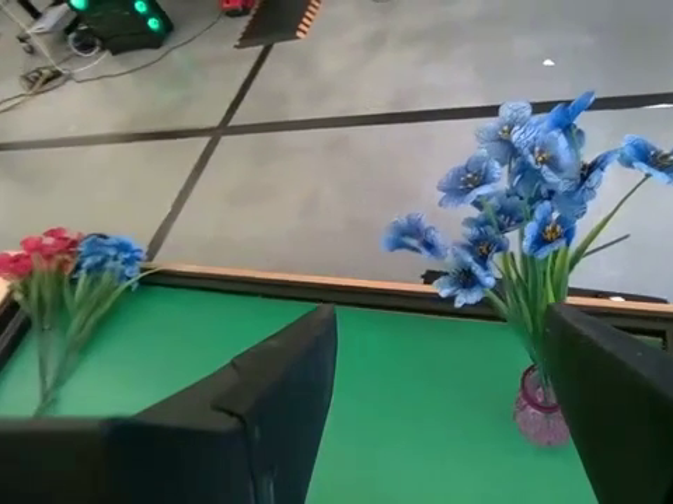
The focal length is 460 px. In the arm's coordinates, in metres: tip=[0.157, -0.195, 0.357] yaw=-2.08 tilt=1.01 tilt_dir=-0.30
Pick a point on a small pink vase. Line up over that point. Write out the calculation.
Small pink vase: at (543, 412)
Spot straight below the gripper: (542, 502)
Error right in the image ≈ 0.014 m
Error up in the image ≈ 0.064 m
Image right, in the arm's axes = (cos(yaw), sin(yaw)) = (cos(-2.08), sin(-2.08)) = (-0.487, -0.873)
Image up, in the arm's axes = (-sin(yaw), cos(yaw)) = (0.873, -0.487)
Move = error right * image right + error up * image up = 0.014 * (-0.487, -0.873) + 0.064 * (0.873, -0.487) = (0.049, -0.043) m
Target = tip + move = (0.157, -0.195) + (0.049, -0.043) = (0.206, -0.238) m
Distance to move = sqrt(0.049^2 + (-0.043)^2) = 0.065 m
Lined up before the move (within 0.02 m)? 0.065 >= 0.02, so no
